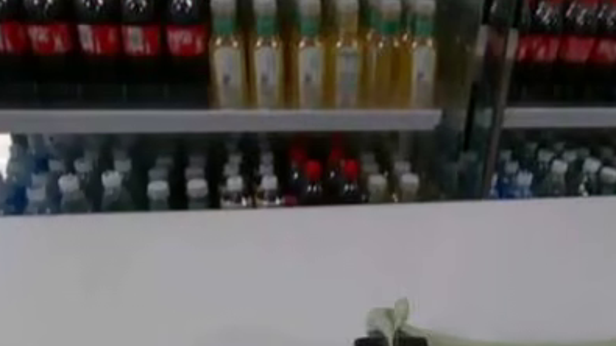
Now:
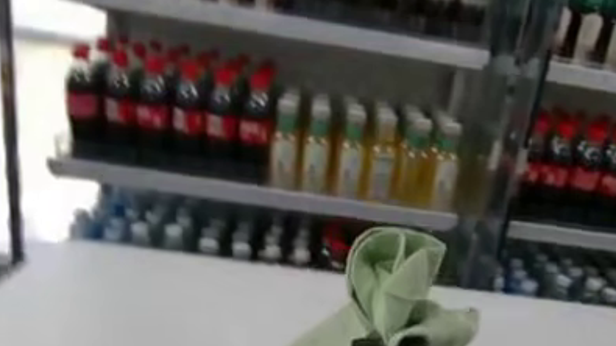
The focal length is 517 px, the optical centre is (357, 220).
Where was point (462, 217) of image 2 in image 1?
[445, 112]
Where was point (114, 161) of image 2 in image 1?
[12, 103]
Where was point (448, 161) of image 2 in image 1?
[424, 48]
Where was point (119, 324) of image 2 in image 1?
out of view
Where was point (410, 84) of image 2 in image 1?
out of view
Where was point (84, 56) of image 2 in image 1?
out of view
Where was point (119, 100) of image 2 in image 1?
[0, 22]
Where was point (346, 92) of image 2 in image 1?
out of view
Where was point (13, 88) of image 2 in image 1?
out of view
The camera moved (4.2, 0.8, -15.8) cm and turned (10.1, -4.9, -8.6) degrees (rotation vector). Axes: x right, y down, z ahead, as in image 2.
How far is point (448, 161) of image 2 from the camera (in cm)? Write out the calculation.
Match in image 1: (424, 48)
Lens distortion: small
With the camera's turn undone = (424, 48) rotated by (-10.1, 4.9, 8.6) degrees = (484, 157)
Parallax in x = 484 - 448 = 36 px
Pixels from centre = 484 - 357 = 127 px
Depth = (focal length · move right - pixels from centre · move ahead) / parallax = (517 · 4.2 - 127 · (-15.8)) / 36 = (2171.4 - (-2006.6)) / 36 = 4178 / 36 = 116.1 cm
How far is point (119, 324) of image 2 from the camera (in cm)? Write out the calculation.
Match in image 1: out of view, so can't triangulate
Estimated depth ≈ 46.8 cm
